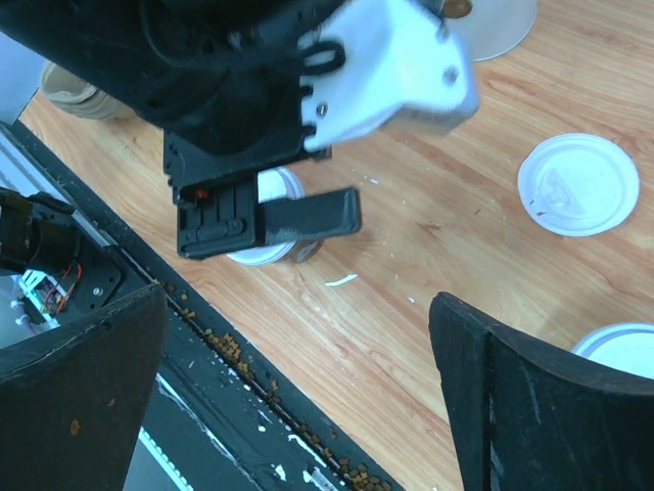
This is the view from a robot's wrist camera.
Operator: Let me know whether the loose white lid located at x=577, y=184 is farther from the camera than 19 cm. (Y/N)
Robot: Y
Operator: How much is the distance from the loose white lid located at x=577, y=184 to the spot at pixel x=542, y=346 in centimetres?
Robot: About 35 cm, straight-line.
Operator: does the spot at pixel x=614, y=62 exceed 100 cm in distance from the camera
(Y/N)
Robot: N
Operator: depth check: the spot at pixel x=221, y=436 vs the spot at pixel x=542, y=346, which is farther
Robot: The farther one is the spot at pixel x=221, y=436.
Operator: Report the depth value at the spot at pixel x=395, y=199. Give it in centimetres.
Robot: The camera is 44 cm from the spot at pixel x=395, y=199.
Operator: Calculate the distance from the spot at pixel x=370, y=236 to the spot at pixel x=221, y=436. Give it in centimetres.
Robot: approx 26 cm
